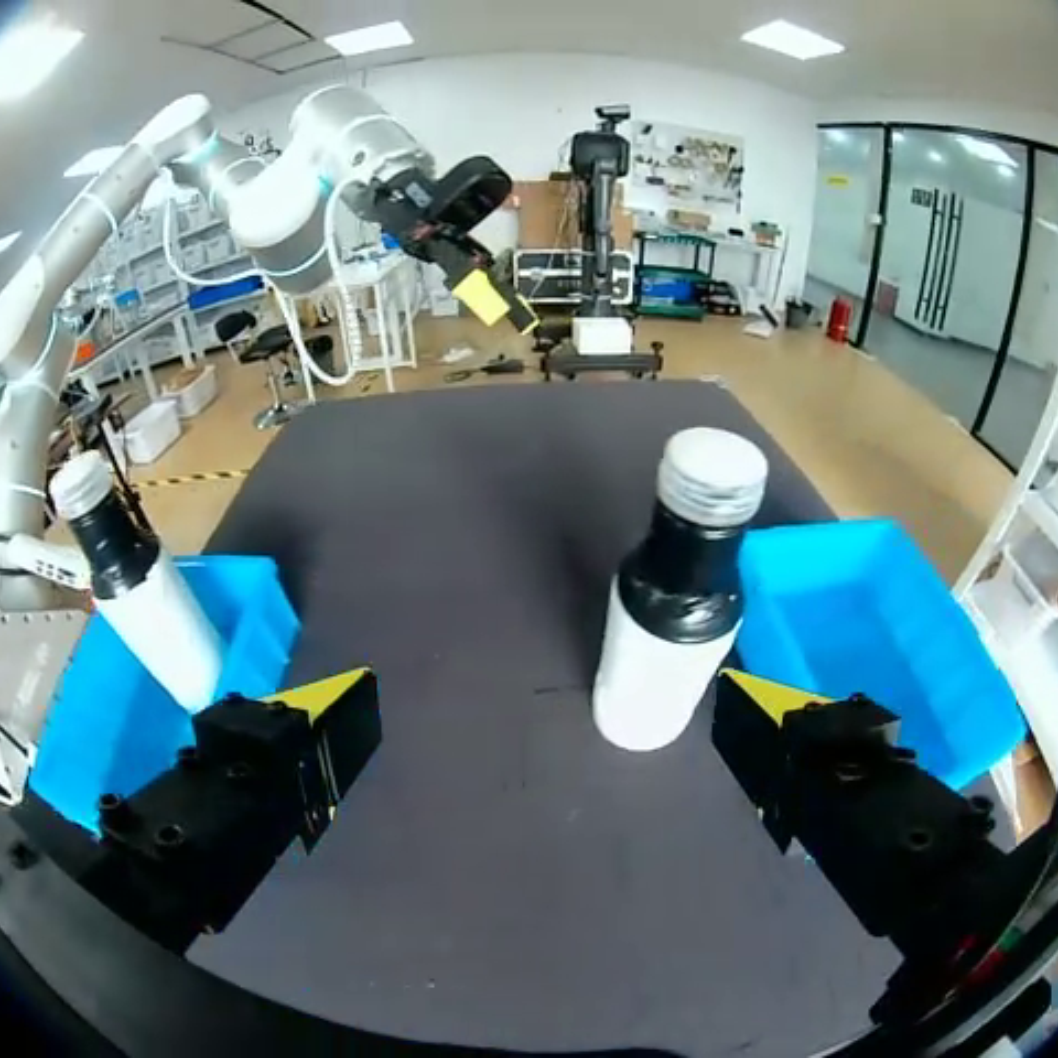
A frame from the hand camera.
Accounting for perspective, the smaller of the cap at (x=713, y=472) and the bottle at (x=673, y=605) is the cap.
In order to be centred horizontally, the cap at (x=713, y=472) would have to be shifted to the left.
The translation of the bottle at (x=673, y=605) that puts it where the cap at (x=713, y=472) is, in camera coordinates, is 1 cm right, 5 cm up and 3 cm back.
